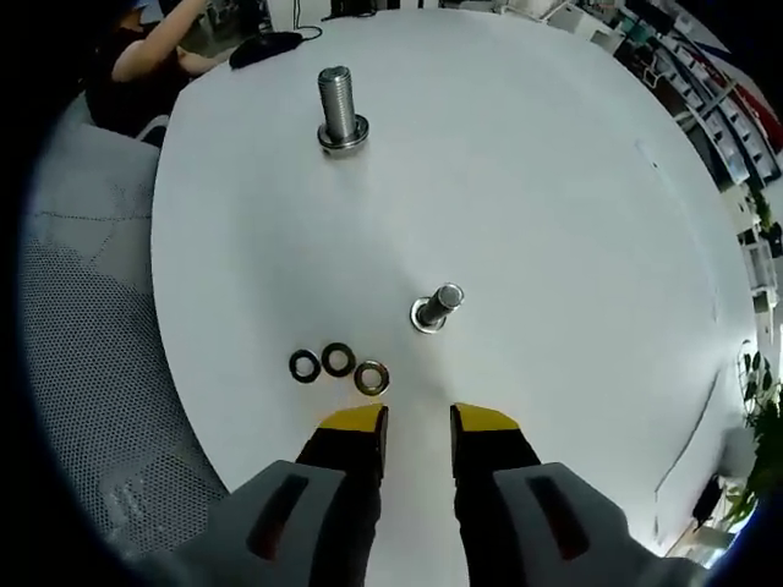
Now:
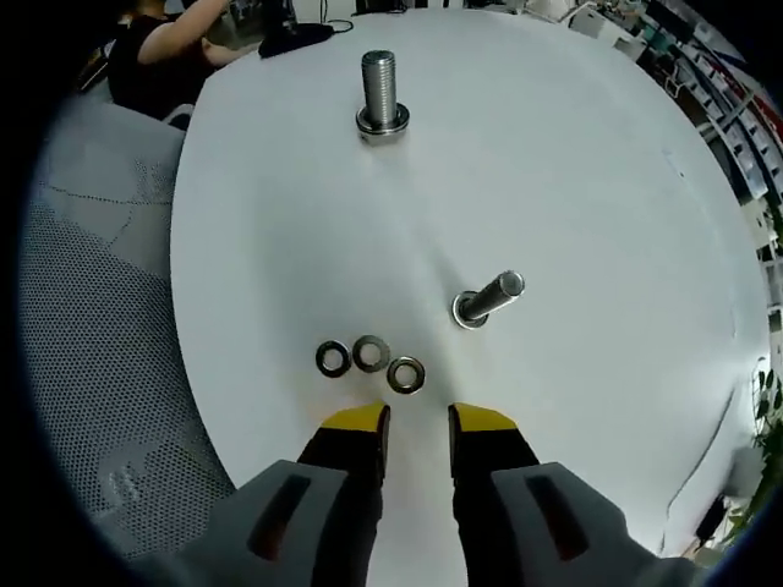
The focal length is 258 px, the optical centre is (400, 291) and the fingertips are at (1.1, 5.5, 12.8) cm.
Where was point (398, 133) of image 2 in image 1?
[358, 146]
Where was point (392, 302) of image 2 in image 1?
[355, 311]
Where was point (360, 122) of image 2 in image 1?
[321, 137]
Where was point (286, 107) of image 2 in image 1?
[253, 120]
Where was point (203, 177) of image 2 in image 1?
[180, 192]
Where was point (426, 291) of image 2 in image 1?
[387, 299]
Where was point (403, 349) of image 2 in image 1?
[368, 354]
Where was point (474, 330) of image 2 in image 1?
[433, 333]
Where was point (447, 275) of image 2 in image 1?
[407, 283]
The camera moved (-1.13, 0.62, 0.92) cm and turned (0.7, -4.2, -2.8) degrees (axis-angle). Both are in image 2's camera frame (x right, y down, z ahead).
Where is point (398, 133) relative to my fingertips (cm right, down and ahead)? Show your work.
In image 1: (358, 146)
Lens distortion: too large to triangulate
Depth ≈ 14.9 cm
Right of the camera ≈ -0.2 cm
Down from the camera ≈ -10.5 cm
Offset = (right, down, depth) - fingertips = (-0.2, -10.5, 14.9) - (1.1, 5.5, 12.8) = (-1.3, -16.0, 2.1) cm
Between the fingers? no
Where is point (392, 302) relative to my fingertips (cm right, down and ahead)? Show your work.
In image 1: (355, 311)
Lens distortion: small
Without the rotation = (355, 311) rotated by (-0.7, 4.2, 2.8) degrees = (373, 312)
Disparity in x = 373 - 392 = -19 px
Pixels from centre = 373 - 400 = -27 px
Depth = (focal length * move right - pixels from centre * move ahead) / disparity = (258 * (-1.13) - (-27) * 0.92) / (-19) = (-291.54 - (-24.84)) / (-19) = -266.7 / (-19) = 14.0 cm
Right of the camera = (x - centre x) * depth / focal length = (392 - 400) * 14.0 / 258 = -0.4 cm
Down from the camera = (y - centre y) * depth / focal length = (302 - 291) * 14.0 / 258 = 0.6 cm
Offset = (right, down, depth) - fingertips = (-0.4, 0.6, 14.0) - (1.1, 5.5, 12.8) = (-1.5, -4.9, 1.2) cm
Between the fingers? no
